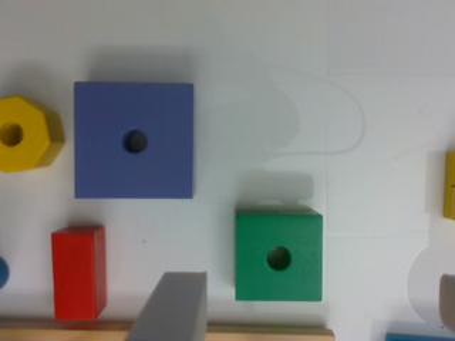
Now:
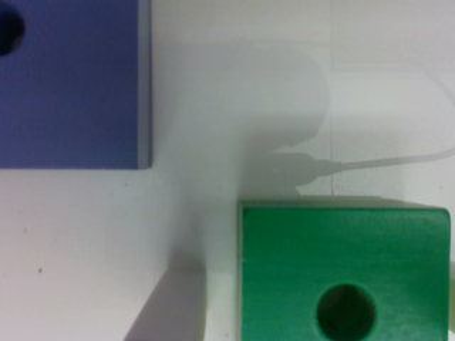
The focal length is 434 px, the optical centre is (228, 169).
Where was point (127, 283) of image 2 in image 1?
[183, 247]
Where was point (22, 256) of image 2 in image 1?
[134, 234]
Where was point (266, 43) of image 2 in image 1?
[248, 135]
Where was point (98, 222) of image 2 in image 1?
[170, 219]
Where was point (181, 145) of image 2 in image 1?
[208, 183]
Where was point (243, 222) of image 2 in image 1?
[236, 220]
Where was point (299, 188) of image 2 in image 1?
[264, 203]
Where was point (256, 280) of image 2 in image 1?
[241, 244]
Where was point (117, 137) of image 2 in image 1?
[184, 184]
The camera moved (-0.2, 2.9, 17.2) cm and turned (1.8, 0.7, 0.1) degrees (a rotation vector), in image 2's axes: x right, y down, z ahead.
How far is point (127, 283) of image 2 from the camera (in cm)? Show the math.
Match in image 1: (183, 247)
Lens distortion: small
Without the rotation = (183, 247) rotated by (-1.8, -0.7, -0.1) degrees = (177, 261)
Parallax in x = 177 − 127 = 50 px
Pixels from centre = 177 − 228 = -51 px
Depth = (focal length × move right − pixels from centre × move ahead) ÷ parallax = (434 × (-0.2) − (-51) × 17.2) ÷ 50 = (-86.8 − (-877.2)) ÷ 50 = 790.4 ÷ 50 = 15.8 cm
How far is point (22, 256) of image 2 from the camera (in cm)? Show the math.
Match in image 1: (134, 234)
Lens distortion: small
Without the rotation = (134, 234) rotated by (-1.8, -0.7, -0.1) degrees = (128, 248)
Parallax in x = 128 − 22 = 106 px
Pixels from centre = 128 − 228 = -100 px
Depth = (focal length × move right − pixels from centre × move ahead) ÷ parallax = (434 × (-0.2) − (-100) × 17.2) ÷ 106 = (-86.8 − (-1720)) ÷ 106 = 1633.2 ÷ 106 = 15.4 cm
